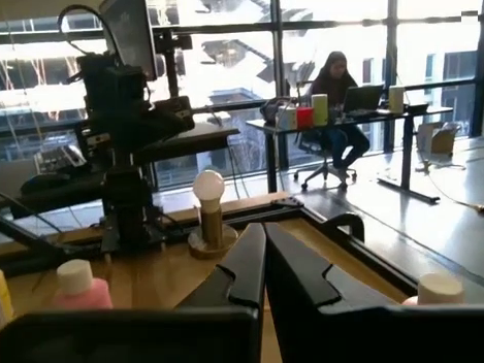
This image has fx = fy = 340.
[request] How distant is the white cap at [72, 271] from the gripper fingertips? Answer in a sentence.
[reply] The gap between the jaw tips and the white cap at [72, 271] is about 0.25 metres.
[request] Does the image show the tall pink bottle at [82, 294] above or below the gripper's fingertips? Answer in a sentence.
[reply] The tall pink bottle at [82, 294] appears below the gripper's fingertips in the image.
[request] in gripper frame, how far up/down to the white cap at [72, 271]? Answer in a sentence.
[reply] The up/down move of the end effector in its own frame that lines it up with the white cap at [72, 271] is 0.12 metres down.
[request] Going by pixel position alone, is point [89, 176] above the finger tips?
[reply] Yes.
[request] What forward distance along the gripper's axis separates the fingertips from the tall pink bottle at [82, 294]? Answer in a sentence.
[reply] Measured along the approach axis, the fingertips are short of the tall pink bottle at [82, 294] by 0.14 metres.
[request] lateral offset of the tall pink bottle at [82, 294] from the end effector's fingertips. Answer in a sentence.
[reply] Seen from the wrist camera, the tall pink bottle at [82, 294] is offset from the fingertips by 0.15 metres to the left.
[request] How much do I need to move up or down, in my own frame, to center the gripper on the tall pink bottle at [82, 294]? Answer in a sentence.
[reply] The up/down move of the end effector in its own frame that lines it up with the tall pink bottle at [82, 294] is 0.14 metres down.
